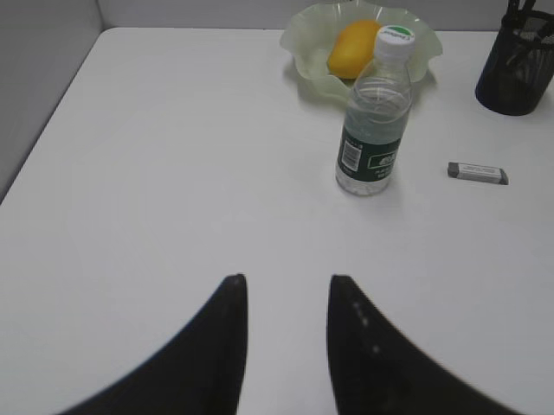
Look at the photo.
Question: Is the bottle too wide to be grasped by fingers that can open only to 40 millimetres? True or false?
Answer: true

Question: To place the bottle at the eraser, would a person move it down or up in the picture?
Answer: down

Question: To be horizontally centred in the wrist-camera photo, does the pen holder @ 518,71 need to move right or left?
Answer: left

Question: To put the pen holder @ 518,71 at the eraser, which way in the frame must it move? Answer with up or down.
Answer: down

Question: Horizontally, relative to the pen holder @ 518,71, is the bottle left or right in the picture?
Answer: left

